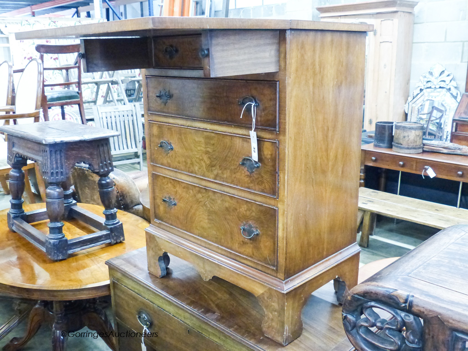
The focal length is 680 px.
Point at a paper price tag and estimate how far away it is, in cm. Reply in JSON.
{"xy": [254, 145], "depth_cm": 185.6}
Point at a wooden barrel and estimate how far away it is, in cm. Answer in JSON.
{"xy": [408, 137], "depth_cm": 415.3}
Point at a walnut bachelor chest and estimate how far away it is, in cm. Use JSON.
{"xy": [216, 158], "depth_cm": 198.9}
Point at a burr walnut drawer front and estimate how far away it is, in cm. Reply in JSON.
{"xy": [215, 99], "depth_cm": 194.6}
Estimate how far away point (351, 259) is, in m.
2.07
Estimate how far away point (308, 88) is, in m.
1.82
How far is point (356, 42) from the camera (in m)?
1.92
